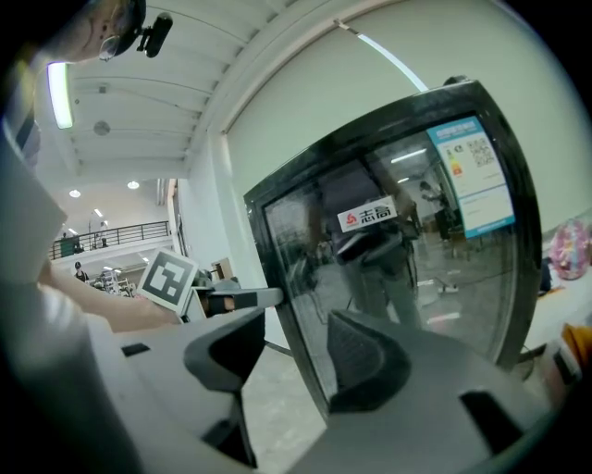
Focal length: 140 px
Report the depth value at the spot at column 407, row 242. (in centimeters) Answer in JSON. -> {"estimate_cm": 12.8}
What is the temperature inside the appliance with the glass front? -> I can't tell the temperature inside it from a photo.
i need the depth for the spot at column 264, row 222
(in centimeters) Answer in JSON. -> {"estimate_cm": 20.0}
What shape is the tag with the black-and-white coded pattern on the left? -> Square
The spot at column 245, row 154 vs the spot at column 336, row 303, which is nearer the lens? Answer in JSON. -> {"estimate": "spot at column 336, row 303"}
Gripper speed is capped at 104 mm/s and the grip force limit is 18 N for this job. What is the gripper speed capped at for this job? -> The gripper speed is capped at 104 mm/s.
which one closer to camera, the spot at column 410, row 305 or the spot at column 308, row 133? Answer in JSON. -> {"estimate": "spot at column 410, row 305"}
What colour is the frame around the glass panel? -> Black
